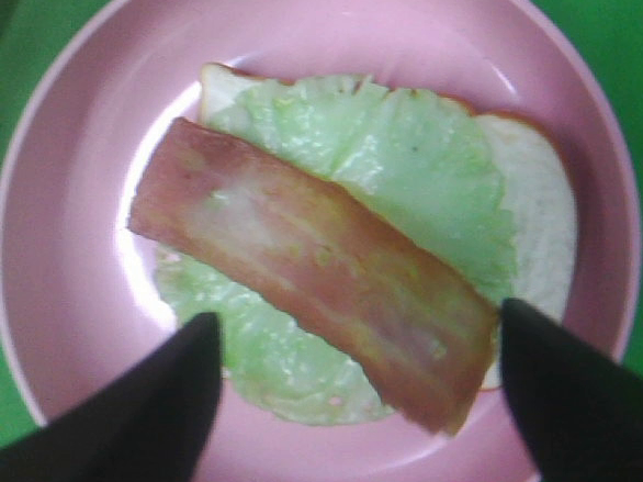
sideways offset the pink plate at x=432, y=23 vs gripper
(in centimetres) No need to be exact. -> About 3 centimetres to the right.
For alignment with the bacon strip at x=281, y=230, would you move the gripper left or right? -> I'm going with left.
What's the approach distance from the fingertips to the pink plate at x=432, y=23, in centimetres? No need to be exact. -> 9 centimetres.
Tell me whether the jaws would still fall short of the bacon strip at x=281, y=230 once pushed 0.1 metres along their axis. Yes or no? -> no
